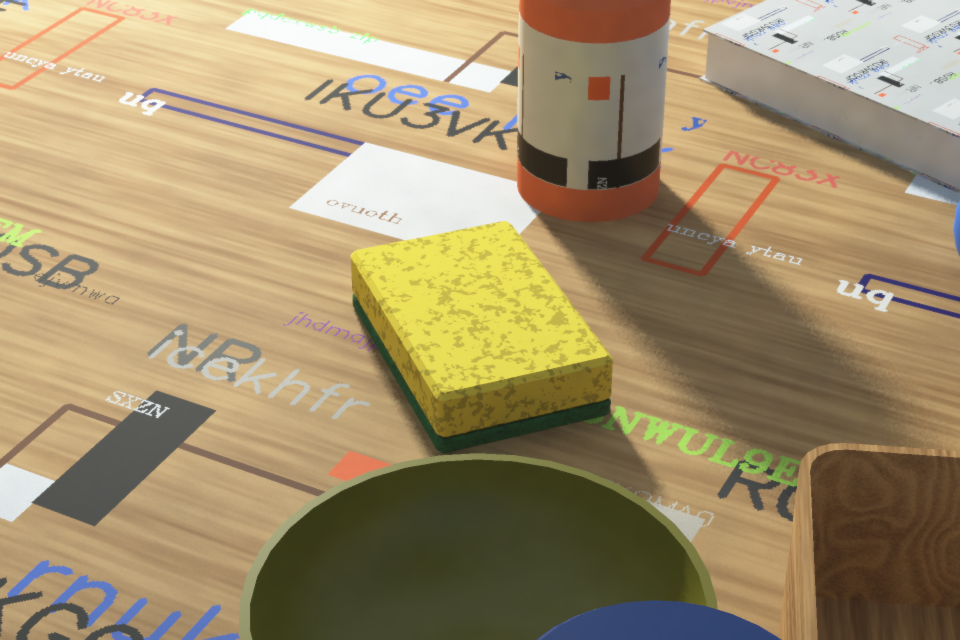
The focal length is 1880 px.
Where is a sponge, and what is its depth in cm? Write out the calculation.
Position in the image: (479, 336)
Edges: (382, 356), (576, 310)
Apparent span = √((576 − 382)² + (356 − 310)²) = 199 px
Actual span ≈ 7.2 cm
Distance = focal length × actual span / apparent span = 1880 × 7.2 / 199 = 68.0 cm
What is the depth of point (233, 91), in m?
0.857
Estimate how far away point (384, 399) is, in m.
0.664
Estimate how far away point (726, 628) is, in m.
0.391
